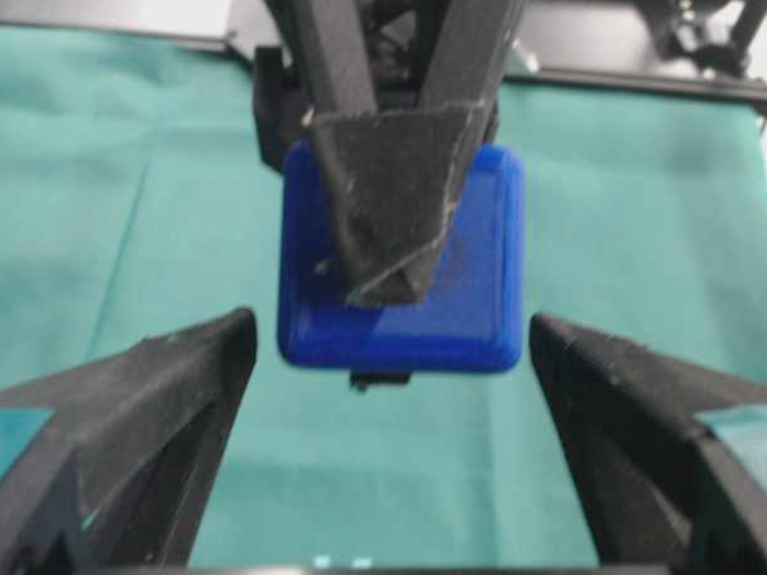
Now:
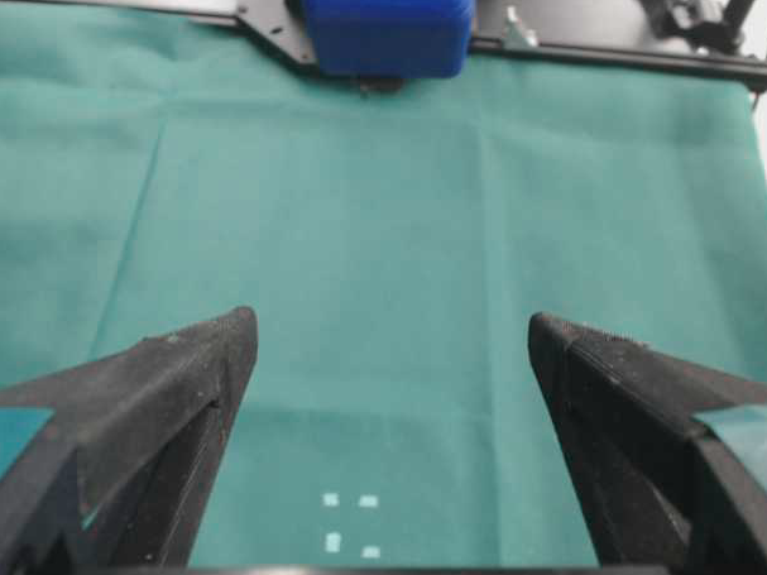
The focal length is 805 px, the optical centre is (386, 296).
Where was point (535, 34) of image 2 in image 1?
[536, 58]
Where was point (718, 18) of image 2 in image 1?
[724, 39]
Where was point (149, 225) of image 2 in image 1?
[133, 264]
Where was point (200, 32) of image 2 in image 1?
[188, 57]
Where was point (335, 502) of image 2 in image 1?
[326, 565]
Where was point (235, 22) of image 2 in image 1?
[224, 46]
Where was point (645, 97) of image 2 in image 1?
[649, 124]
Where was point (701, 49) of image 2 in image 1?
[708, 73]
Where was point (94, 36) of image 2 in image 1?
[78, 61]
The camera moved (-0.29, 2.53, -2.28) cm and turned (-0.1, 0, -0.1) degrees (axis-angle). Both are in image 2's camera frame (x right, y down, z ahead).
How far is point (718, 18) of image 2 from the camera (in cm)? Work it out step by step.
Same point in image 1: (724, 39)
Lens distortion: small
With the camera's turn undone = (724, 39) rotated by (0.1, 0, 0.1) degrees = (725, 38)
Parallax in y = 38 - 18 = 20 px
Pixels from centre = 38 - 296 = -258 px
Depth = (focal length * move down - pixels from centre * move ahead) / parallax = (805 * 2.53 - (-258) * (-2.28)) / 20 = (2036.65 - 588.24) / 20 = 1448.41 / 20 = 72.4 cm
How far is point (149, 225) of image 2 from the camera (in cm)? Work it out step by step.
Same point in image 1: (133, 264)
Lens distortion: small
With the camera's turn undone = (133, 264) rotated by (0.1, 0, 0.1) degrees = (133, 262)
Parallax in y = 262 - 225 = 37 px
Pixels from centre = 262 - 296 = -34 px
Depth = (focal length * move down - pixels from centre * move ahead) / parallax = (805 * 2.53 - (-34) * (-2.28)) / 37 = (2036.65 - 77.52) / 37 = 1959.13 / 37 = 52.9 cm
